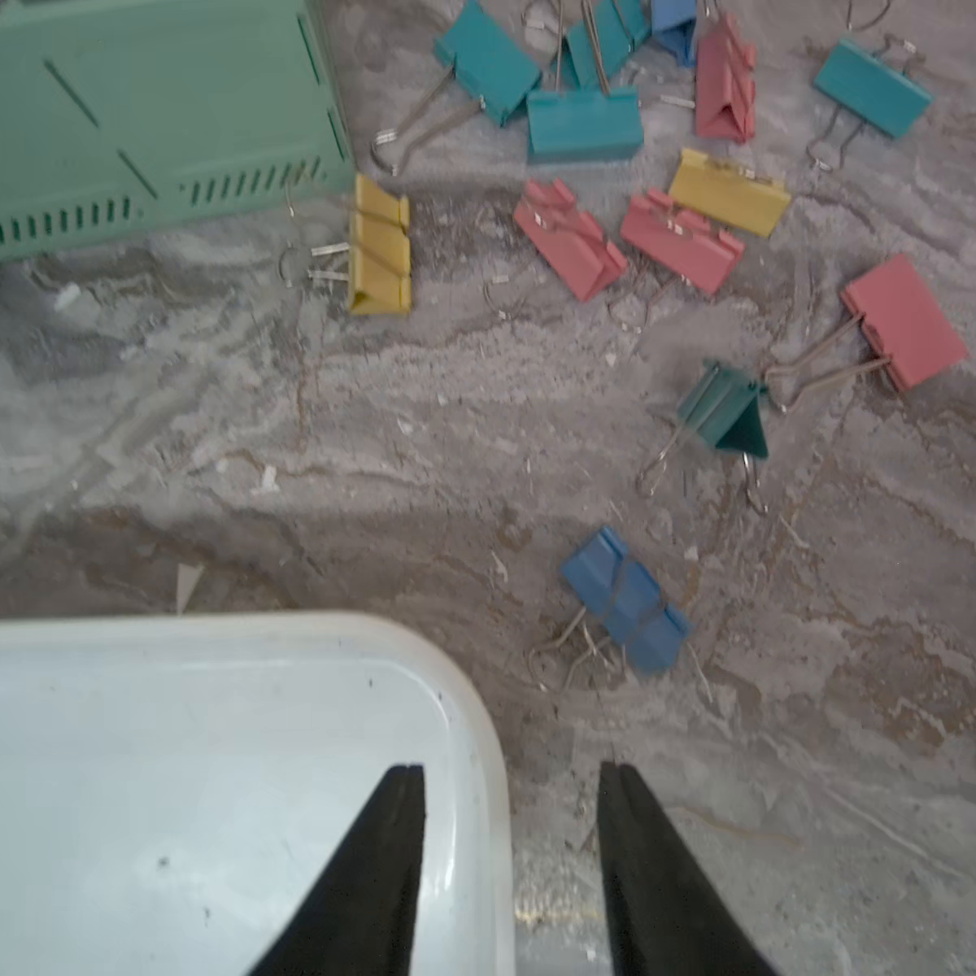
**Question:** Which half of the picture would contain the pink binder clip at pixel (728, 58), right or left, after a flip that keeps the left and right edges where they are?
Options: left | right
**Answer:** right

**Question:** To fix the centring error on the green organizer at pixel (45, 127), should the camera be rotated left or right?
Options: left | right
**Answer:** left

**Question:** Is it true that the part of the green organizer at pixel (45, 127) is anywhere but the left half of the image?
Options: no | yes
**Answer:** no

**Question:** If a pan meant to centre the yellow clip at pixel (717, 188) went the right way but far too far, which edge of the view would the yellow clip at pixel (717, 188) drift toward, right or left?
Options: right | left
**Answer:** left

